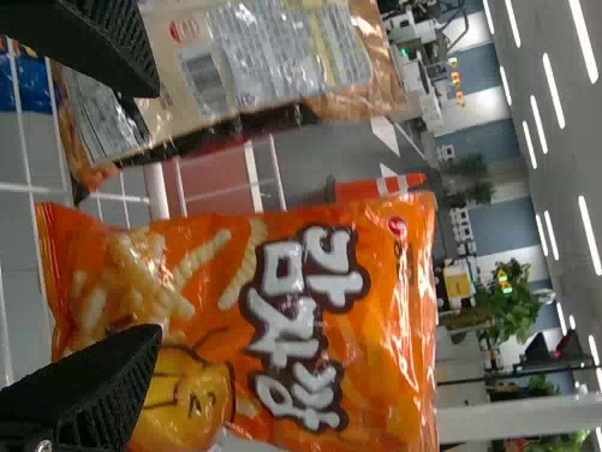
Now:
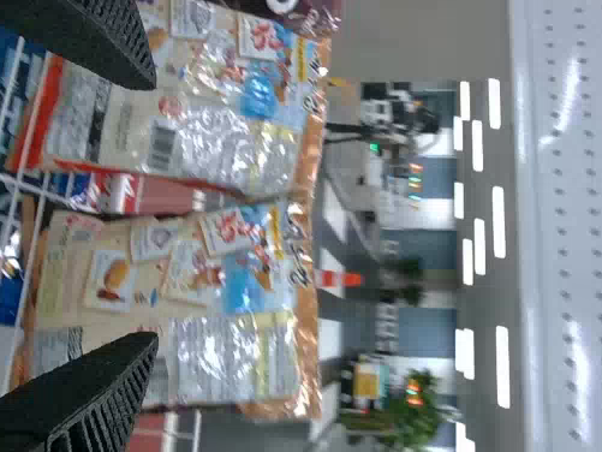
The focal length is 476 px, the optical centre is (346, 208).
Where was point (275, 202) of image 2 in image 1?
out of view
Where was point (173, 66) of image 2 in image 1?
out of view
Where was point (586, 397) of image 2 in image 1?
out of view
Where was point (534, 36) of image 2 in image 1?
out of view
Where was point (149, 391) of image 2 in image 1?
[205, 104]
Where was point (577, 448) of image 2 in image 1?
out of view
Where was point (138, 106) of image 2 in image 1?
out of view
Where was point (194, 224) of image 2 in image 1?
out of view
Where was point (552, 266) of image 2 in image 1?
out of view
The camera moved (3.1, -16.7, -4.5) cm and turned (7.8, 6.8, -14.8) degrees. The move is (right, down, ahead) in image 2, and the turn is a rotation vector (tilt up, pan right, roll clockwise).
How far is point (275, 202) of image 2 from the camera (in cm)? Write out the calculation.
In image 1: out of view, so can't triangulate
Depth ≈ 36.3 cm
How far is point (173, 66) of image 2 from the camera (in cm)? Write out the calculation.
In image 1: out of view, so can't triangulate
Depth ≈ 33.9 cm
